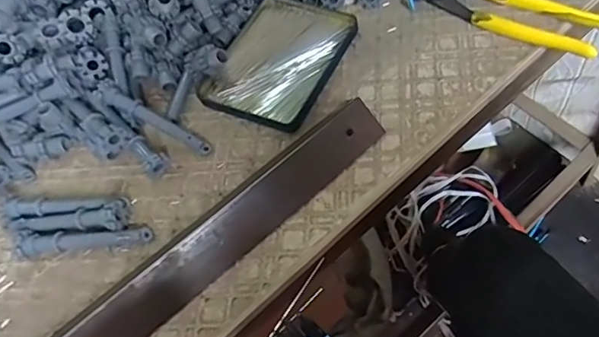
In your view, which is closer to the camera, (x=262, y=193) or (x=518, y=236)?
(x=262, y=193)

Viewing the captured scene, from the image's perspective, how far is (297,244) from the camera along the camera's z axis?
0.36m

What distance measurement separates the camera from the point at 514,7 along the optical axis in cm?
43.0

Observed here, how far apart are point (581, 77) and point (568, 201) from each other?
0.31 metres

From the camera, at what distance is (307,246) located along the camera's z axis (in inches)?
14.14

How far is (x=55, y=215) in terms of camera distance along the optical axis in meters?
0.41

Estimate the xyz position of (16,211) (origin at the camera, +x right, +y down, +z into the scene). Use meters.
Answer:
(-0.210, 0.034, 0.423)

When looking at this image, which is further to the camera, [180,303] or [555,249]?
[555,249]

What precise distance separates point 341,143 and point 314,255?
0.09 m

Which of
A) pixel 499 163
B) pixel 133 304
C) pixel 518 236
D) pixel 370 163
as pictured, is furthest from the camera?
pixel 499 163

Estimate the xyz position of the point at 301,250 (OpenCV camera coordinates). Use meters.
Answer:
(0.003, 0.059, 0.359)

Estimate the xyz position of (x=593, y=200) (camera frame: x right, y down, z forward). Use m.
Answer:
(0.710, 0.076, 1.116)

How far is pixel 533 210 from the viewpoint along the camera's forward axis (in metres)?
1.00

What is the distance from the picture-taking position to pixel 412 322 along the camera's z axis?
1077 mm

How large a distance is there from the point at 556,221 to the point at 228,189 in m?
0.98

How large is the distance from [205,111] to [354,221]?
173 mm

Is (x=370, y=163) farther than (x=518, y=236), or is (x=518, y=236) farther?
(x=518, y=236)

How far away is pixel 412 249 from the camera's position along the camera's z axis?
108.8 centimetres

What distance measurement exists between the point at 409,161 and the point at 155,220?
197mm

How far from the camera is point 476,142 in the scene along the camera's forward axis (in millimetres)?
1124

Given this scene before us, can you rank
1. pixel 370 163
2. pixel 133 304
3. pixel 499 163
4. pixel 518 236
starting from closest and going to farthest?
1. pixel 133 304
2. pixel 370 163
3. pixel 518 236
4. pixel 499 163

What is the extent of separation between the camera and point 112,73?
455 millimetres
